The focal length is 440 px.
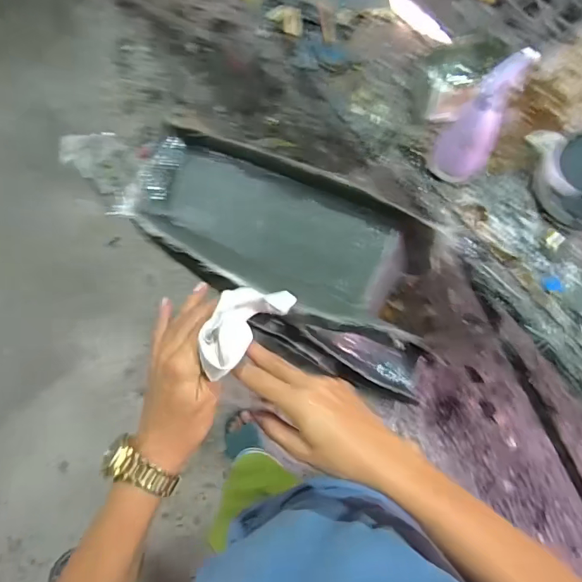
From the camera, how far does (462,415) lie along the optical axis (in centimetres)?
133.3

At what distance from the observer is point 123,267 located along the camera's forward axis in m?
1.562

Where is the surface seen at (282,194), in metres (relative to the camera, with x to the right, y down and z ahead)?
(-0.011, -0.137, 0.634)

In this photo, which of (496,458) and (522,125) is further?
(496,458)

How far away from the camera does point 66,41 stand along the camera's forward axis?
194.9 cm

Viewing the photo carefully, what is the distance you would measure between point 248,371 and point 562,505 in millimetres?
1300

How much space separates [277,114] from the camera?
1.637 meters

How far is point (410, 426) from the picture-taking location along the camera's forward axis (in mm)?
1341

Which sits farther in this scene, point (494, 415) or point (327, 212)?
point (494, 415)

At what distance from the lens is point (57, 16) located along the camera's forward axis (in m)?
1.950

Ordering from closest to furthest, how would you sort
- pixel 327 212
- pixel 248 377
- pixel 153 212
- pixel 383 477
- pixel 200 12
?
pixel 383 477
pixel 248 377
pixel 327 212
pixel 153 212
pixel 200 12

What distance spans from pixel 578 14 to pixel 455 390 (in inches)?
38.47

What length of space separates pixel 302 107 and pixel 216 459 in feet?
3.993

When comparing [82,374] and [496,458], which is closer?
[496,458]

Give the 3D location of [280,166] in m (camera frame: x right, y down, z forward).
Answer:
(-0.014, -0.172, 0.614)

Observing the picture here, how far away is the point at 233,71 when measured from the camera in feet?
5.459

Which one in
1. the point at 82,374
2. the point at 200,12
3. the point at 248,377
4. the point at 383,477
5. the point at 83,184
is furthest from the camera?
the point at 200,12

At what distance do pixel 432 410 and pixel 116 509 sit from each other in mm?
1172

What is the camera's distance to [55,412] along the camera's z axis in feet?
4.767

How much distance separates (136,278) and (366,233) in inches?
45.47

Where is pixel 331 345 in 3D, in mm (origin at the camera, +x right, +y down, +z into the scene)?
(109, 147, 1180)

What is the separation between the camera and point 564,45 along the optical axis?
825 mm

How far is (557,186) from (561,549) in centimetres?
109.6
